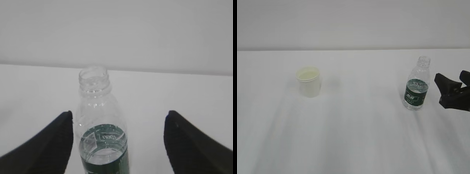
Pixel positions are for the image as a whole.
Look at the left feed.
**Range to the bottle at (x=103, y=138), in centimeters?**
It's 20.3 cm away.

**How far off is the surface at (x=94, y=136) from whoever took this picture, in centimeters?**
20.2 cm or so.

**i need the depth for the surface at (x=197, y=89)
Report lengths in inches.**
The camera is 17.2 in from the surface at (x=197, y=89).

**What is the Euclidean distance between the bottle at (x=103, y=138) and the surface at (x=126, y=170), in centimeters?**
Around 6.2 cm.

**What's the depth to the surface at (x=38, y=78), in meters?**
0.519 m.

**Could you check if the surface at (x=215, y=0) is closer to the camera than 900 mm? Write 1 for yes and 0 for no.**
1

